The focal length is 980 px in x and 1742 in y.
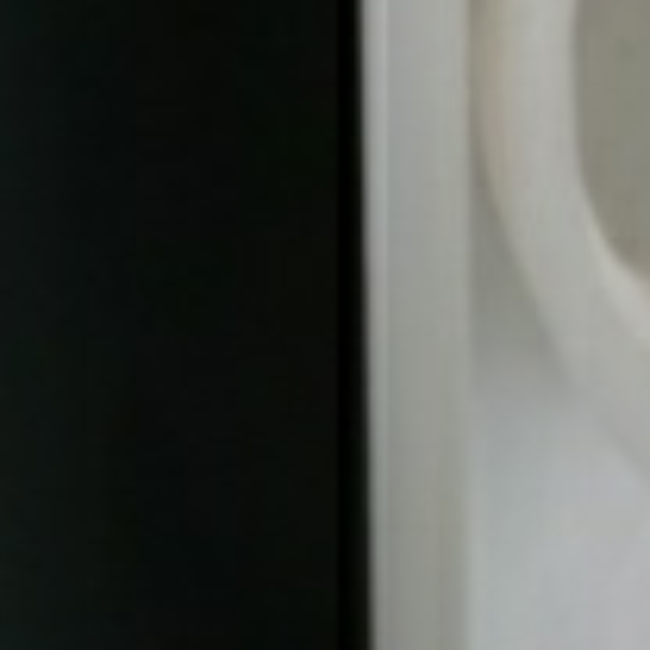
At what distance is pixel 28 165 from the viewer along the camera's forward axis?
10.2 centimetres

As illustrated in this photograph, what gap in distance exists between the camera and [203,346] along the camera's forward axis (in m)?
0.11

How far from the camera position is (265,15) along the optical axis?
102mm

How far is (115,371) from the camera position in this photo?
0.10m

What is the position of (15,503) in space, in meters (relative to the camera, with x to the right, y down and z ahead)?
(-0.033, 0.011, 0.106)

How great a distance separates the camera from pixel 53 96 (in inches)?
4.00

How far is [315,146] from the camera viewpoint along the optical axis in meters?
0.10

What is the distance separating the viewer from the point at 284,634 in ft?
0.36

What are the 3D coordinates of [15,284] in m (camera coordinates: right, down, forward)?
(-0.032, -0.002, 0.103)

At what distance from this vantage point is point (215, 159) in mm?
103

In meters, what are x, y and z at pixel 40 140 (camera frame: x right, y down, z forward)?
(-0.029, -0.010, 0.102)

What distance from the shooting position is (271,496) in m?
0.11
